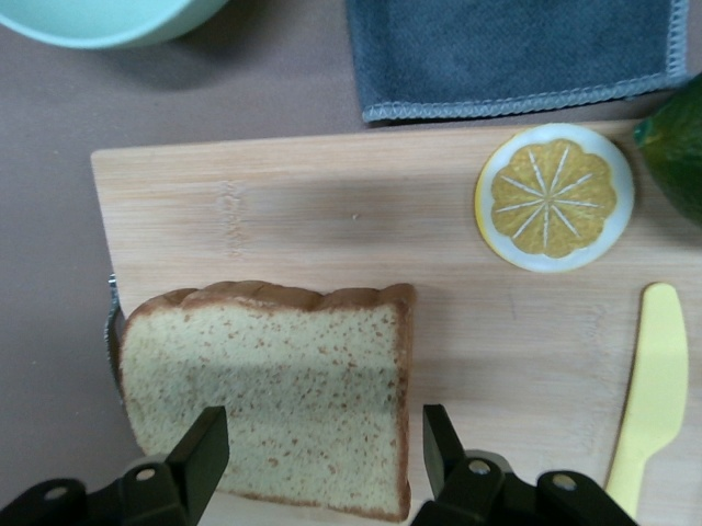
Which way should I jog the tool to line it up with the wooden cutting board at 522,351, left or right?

Right.

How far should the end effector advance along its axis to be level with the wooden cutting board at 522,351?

About 2.4 centimeters.

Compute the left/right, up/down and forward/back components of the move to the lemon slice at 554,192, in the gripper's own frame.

Right by 8.9 centimeters / up by 8.7 centimeters / forward by 0.9 centimeters.

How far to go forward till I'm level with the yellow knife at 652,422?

About 1.6 centimeters.

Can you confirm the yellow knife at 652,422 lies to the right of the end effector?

Yes.

